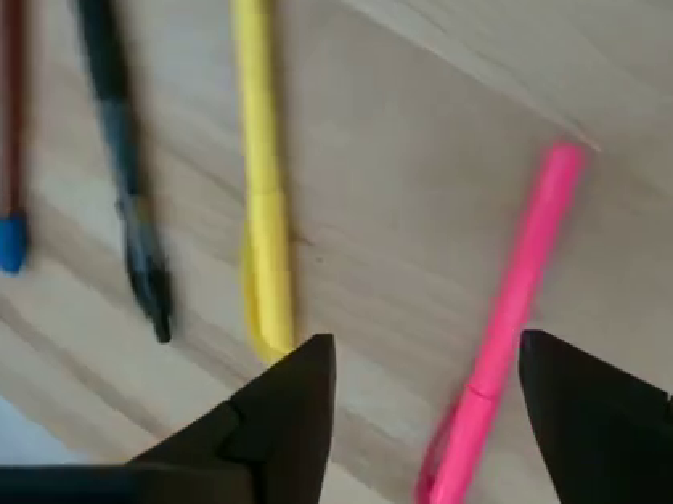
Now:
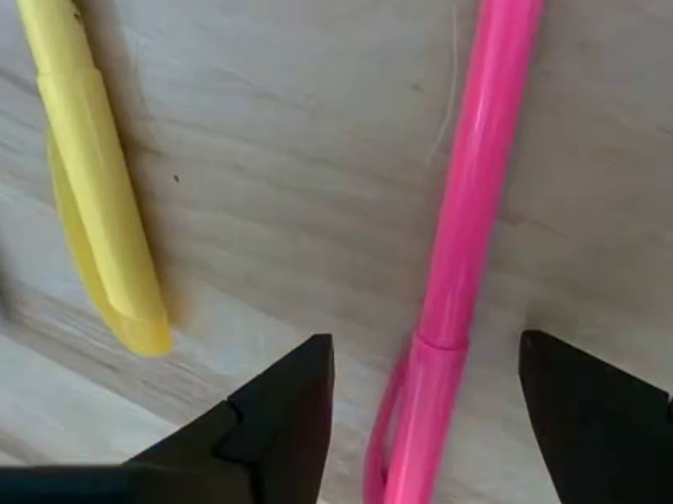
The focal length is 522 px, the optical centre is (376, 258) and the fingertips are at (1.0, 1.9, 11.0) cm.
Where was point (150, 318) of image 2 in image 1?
[286, 349]
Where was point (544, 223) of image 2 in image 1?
[561, 321]
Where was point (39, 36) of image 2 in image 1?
[256, 171]
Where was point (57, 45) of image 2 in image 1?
[266, 178]
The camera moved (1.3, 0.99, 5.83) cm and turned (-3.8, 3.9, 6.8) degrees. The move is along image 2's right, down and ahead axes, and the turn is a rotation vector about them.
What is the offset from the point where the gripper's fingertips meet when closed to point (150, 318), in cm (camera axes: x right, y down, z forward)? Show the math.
Match in image 1: (286, 349)
Lens distortion: small
Without the rotation = (286, 349) rotated by (3.8, -3.9, -6.8) degrees = (260, 327)
Parallax in x = 260 − 150 = 110 px
Pixels from centre = 260 − 376 = -116 px
Depth = (focal length × move right − pixels from centre × move ahead) ÷ parallax = (522 × 1.3 − (-116) × 5.83) ÷ 110 = (678.6 − (-676.28)) ÷ 110 = 1354.88 ÷ 110 = 12.3 cm
Right of the camera = (x − centre x) × depth ÷ focal length = (150 − 376) × 12.3 ÷ 522 = -5.3 cm
Down from the camera = (y − centre y) × depth ÷ focal length = (318 − 258) × 12.3 ÷ 522 = 1.4 cm
Offset = (right, down, depth) − fingertips = (-5.3, 1.4, 12.3) − (1.0, 1.9, 11.0) = (-6.3, -0.5, 1.3) cm
Between the fingers? no
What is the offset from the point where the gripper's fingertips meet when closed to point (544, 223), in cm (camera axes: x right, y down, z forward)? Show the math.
Match in image 1: (561, 321)
Lens distortion: small
Without the rotation = (561, 321) rotated by (3.8, -3.9, -6.8) degrees = (525, 266)
Parallax in y = 266 − 223 = 43 px
Pixels from centre = 266 − 258 = 8 px
Depth = (focal length × move down − pixels from centre × move ahead) ÷ parallax = (522 × 0.99 − 8 × 5.83) ÷ 43 = (516.78 − 46.64) ÷ 43 = 470.14 ÷ 43 = 10.9 cm
Right of the camera = (x − centre x) × depth ÷ focal length = (544 − 376) × 10.9 ÷ 522 = 3.5 cm
Down from the camera = (y − centre y) × depth ÷ focal length = (223 − 258) × 10.9 ÷ 522 = -0.7 cm
Offset = (right, down, depth) − fingertips = (3.5, -0.7, 10.9) − (1.0, 1.9, 11.0) = (2.5, -2.6, -0.1) cm
Between the fingers? no
